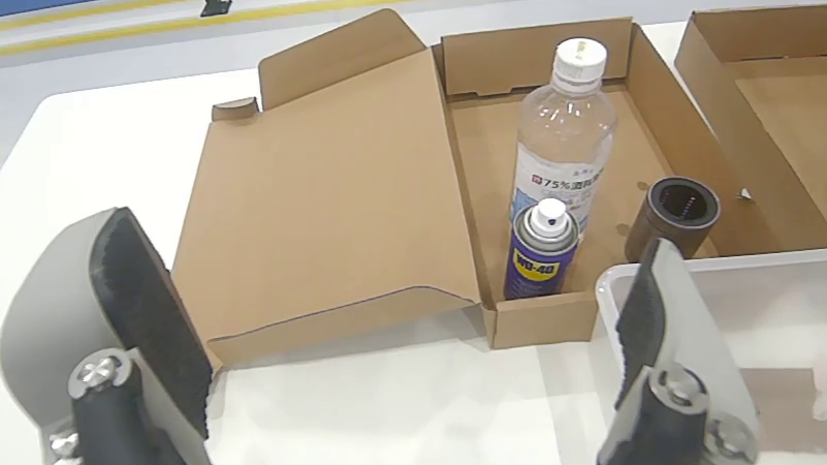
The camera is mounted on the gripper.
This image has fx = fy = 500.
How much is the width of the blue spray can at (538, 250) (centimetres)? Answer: Around 4.3 cm.
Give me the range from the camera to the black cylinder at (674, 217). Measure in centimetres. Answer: Around 35.2 cm.
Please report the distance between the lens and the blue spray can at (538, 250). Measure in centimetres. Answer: Around 32.1 cm.
